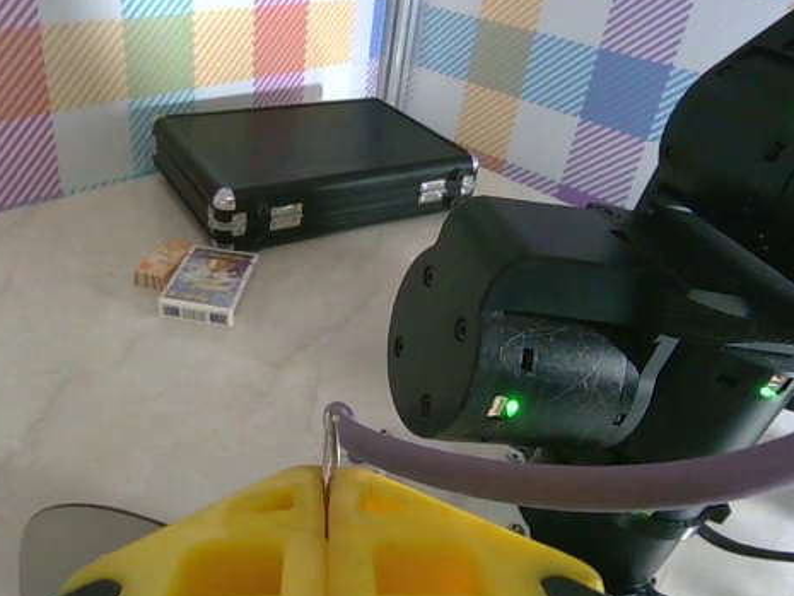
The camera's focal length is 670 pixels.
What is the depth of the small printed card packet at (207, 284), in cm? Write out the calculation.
True size: about 6.2 cm
Endpoints: (169, 279), (243, 290)
Size in pixels = sqrt((243 - 169)^2 + (290 - 279)^2) = 75 px
Distance from the camera = focal length * true size / size in pixels = 670 * 6.2 / 75 = 55.4 cm
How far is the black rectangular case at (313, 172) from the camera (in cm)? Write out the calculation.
True size: about 31.7 cm
Endpoints: (170, 185), (473, 159)
Size in pixels = sqrt((473 - 170)^2 + (185 - 159)^2) = 304 px
Distance from the camera = focal length * true size / size in pixels = 670 * 31.7 / 304 = 69.9 cm
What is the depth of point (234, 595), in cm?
7.1
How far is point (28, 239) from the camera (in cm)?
61.7
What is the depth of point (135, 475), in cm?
39.6
